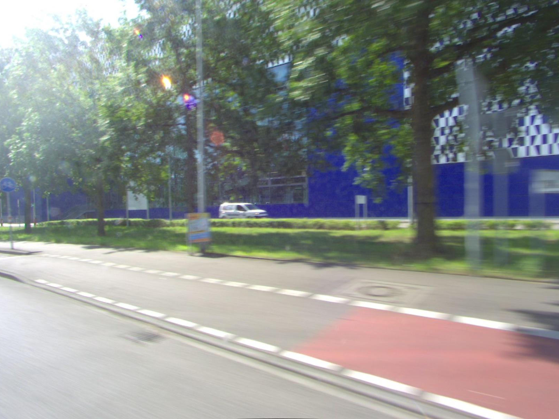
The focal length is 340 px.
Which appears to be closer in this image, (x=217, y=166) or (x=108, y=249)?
(x=108, y=249)

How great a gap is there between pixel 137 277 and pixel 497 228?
52.8 ft

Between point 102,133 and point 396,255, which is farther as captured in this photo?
point 102,133

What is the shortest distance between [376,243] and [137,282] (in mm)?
10265

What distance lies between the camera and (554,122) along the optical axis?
12.0 m

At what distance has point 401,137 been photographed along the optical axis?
15.3 m

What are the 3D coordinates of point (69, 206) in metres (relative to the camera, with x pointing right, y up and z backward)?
(-35.58, 0.50, -57.68)

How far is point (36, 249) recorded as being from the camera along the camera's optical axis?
1365 centimetres

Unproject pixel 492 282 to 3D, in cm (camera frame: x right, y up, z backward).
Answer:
(379, -124, -611)

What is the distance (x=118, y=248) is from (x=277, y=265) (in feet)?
25.4

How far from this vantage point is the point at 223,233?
819 inches

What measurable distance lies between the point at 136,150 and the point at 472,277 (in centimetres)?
1522

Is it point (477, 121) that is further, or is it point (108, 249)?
point (108, 249)

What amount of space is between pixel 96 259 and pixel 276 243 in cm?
705

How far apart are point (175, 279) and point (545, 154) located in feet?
99.7

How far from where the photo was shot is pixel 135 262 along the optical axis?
9.83m

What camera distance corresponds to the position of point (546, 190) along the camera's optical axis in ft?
22.6

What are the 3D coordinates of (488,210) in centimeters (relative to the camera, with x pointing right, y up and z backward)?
(1746, -8, -2878)

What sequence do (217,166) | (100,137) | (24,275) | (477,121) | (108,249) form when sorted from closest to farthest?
1. (477,121)
2. (24,275)
3. (108,249)
4. (100,137)
5. (217,166)

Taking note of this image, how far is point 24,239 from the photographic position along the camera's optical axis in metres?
18.6

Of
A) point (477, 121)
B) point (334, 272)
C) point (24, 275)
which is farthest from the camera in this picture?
point (24, 275)

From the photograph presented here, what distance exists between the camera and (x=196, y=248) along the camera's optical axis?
11594 millimetres

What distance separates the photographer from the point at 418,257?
897 centimetres
